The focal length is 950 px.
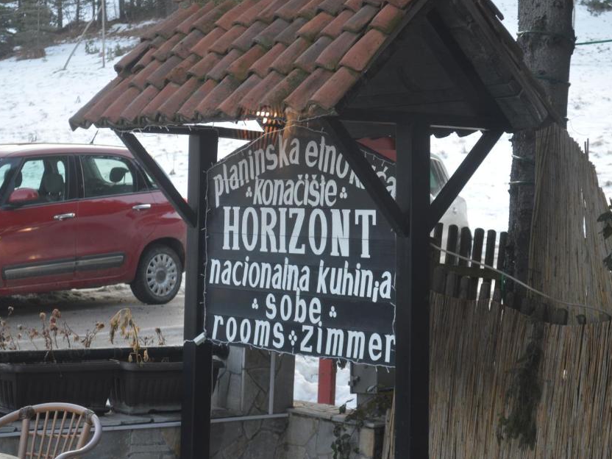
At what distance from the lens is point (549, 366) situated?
4482mm

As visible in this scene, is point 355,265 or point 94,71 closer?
point 355,265

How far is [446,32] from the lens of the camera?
417 centimetres

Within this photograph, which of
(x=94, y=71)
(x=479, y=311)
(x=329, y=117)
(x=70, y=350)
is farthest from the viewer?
(x=94, y=71)

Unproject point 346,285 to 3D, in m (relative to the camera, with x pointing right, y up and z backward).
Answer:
(0.19, -0.26, -4.40)

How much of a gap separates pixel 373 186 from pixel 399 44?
61 cm

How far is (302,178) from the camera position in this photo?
15.3 ft

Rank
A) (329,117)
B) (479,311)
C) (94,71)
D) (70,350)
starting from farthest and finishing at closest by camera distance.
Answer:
(94,71), (70,350), (479,311), (329,117)

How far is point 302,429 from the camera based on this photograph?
19.5ft

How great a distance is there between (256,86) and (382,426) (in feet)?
7.36

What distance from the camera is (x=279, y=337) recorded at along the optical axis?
15.5 feet

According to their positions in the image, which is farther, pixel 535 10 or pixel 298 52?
pixel 535 10

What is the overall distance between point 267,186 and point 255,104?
0.97m

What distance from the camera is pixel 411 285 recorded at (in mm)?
4124

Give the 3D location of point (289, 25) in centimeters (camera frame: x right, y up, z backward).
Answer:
(-8, 95, -442)

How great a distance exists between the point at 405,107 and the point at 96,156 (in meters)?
6.70

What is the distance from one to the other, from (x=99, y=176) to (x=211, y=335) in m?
5.64

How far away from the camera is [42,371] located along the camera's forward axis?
5428 mm

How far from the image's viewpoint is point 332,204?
450 centimetres

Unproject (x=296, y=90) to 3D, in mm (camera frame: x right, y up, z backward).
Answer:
(-40, 562, -3844)

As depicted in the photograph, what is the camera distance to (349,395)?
765cm

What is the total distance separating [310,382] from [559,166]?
3829 millimetres

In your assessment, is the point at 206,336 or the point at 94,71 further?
the point at 94,71
